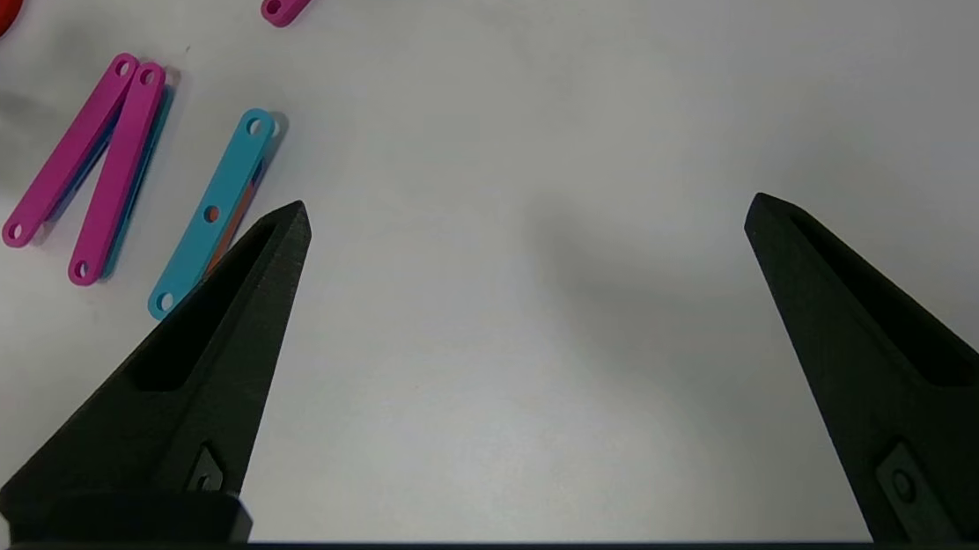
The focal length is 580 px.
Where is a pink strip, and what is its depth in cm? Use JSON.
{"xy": [55, 177], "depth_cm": 32.4}
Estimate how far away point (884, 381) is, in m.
0.080
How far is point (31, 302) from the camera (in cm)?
32.7
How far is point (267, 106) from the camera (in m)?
0.310
